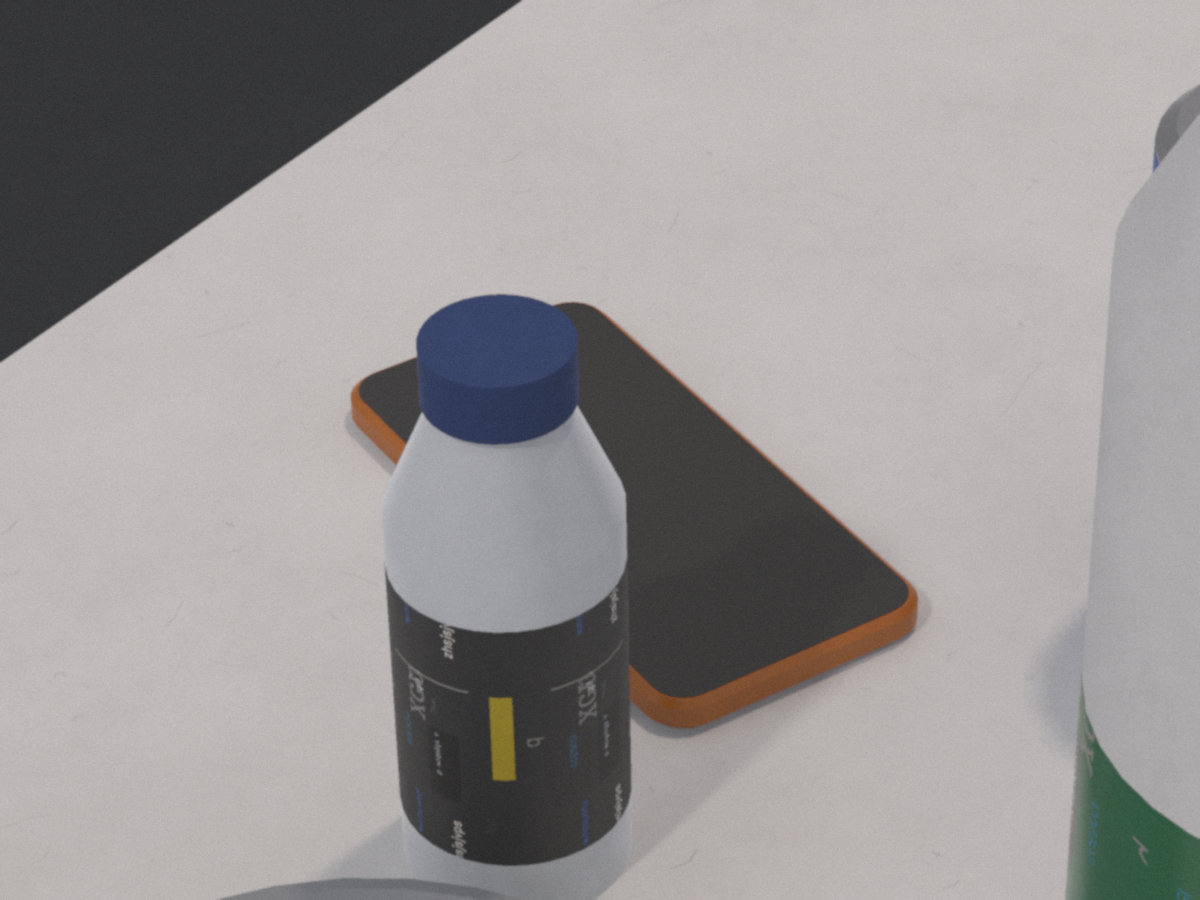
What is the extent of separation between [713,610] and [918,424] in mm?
92

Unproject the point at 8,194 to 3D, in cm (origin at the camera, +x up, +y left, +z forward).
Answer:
(17.8, 41.1, 270.4)

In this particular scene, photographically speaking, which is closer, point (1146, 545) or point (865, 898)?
point (1146, 545)

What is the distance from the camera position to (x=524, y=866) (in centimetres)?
76.8

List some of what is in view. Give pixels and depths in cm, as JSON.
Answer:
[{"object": "bottle", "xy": [508, 613], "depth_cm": 72.9}]

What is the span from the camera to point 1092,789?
0.590 metres

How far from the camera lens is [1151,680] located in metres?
0.560

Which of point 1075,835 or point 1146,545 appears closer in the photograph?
point 1146,545

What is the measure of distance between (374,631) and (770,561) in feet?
0.289

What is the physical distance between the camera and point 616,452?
887 millimetres

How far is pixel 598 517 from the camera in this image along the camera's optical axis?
0.731 meters

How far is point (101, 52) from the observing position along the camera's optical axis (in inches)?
112.37

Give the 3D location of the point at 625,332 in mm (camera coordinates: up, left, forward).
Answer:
(28, -6, 925)

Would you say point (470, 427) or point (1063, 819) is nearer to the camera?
point (470, 427)

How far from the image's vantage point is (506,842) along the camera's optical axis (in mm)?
764

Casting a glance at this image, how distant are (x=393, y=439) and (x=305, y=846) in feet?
0.425

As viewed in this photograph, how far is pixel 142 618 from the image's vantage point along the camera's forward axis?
85.5 centimetres

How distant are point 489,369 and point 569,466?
26 mm
